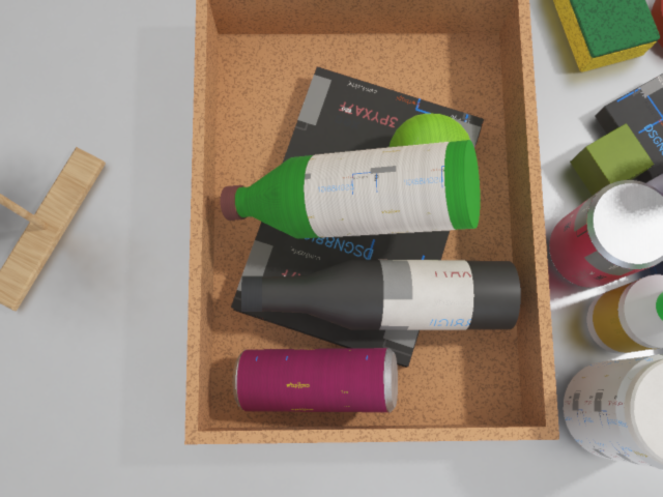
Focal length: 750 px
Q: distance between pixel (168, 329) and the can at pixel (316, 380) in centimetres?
about 16.1 cm

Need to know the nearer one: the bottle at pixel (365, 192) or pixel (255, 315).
the bottle at pixel (365, 192)

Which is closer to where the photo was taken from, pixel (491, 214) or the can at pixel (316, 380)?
the can at pixel (316, 380)

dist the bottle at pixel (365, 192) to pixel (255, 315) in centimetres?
about 16.8 cm

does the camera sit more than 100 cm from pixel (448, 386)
no

